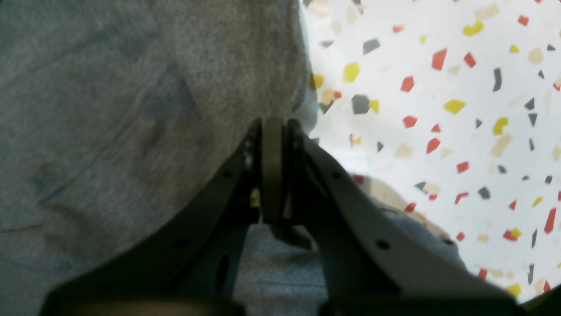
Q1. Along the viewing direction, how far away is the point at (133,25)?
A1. ~166 millimeters.

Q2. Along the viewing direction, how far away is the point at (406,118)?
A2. ~167 millimeters.

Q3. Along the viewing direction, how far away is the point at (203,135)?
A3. ~174 millimeters.

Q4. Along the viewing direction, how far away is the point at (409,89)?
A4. ~163 millimeters.

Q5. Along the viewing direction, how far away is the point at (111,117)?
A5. ~177 millimeters.

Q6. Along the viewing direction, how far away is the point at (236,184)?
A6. ~79 millimeters.

